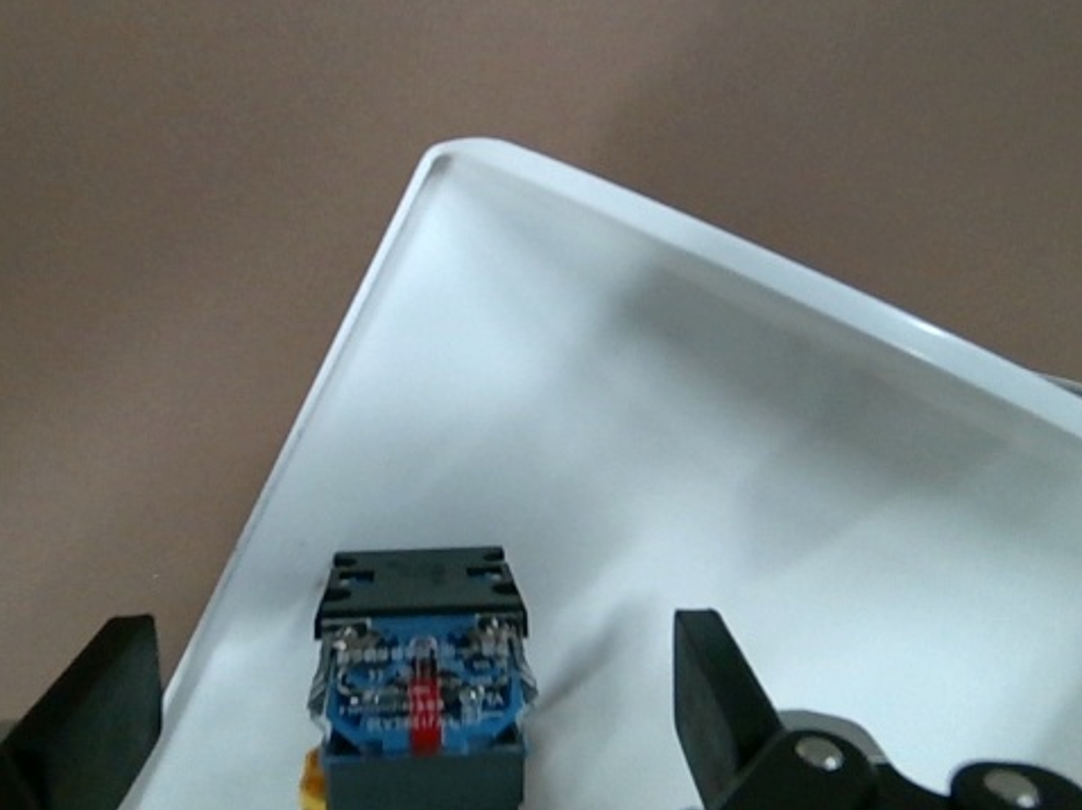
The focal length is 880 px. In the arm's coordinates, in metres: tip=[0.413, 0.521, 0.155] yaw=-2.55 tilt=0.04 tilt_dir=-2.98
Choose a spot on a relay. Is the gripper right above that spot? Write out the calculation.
Relay: at (417, 679)
Spot straight below the gripper: (416, 627)
Gap right in the picture ≈ 0.001 m
Gap up in the picture ≈ -0.004 m
Picture right, in the arm's axes = (cos(yaw), sin(yaw)) = (cos(-2.55), sin(-2.55)) = (-0.830, -0.558)
Picture up, in the arm's axes = (-sin(yaw), cos(yaw)) = (0.558, -0.830)
Move = gap right × picture right + gap up × picture up = 0.001 × (-0.830, -0.558) + (-0.004) × (0.558, -0.830) = (-0.003, 0.003) m
Goal = tip + move = (0.413, 0.521) + (-0.003, 0.003) = (0.410, 0.524) m
Length of the move = √((-0.003)² + 0.003²) = 0.004 m
Lined up (within 0.02 m)? 0.004 < 0.02, so yes
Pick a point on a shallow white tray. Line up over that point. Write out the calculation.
Shallow white tray: at (696, 440)
Spot straight below the gripper: (416, 627)
Gap right in the picture ≈ 0.066 m
Gap up in the picture ≈ 0.022 m
Picture right, in the arm's axes = (cos(yaw), sin(yaw)) = (cos(-2.55), sin(-2.55)) = (-0.830, -0.558)
Picture up, in the arm's axes = (-sin(yaw), cos(yaw)) = (0.558, -0.830)
Move = gap right × picture right + gap up × picture up = 0.066 × (-0.830, -0.558) + 0.022 × (0.558, -0.830) = (-0.043, -0.055) m
Goal = tip + move = (0.413, 0.521) + (-0.043, -0.055) = (0.370, 0.466) m
Length of the move = √((-0.043)² + (-0.055)²) = 0.070 m
Lined up before the move (within 0.02 m)? 0.070 ≥ 0.02, so no
